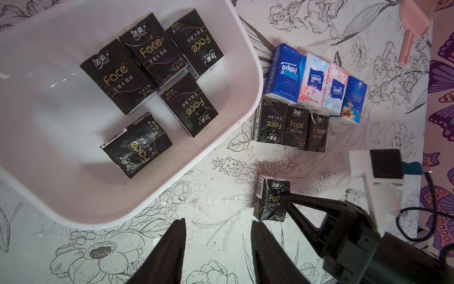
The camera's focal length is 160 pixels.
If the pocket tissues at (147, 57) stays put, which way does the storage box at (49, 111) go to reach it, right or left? right
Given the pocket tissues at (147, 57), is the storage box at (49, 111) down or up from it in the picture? down
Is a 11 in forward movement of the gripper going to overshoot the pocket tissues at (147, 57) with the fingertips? yep
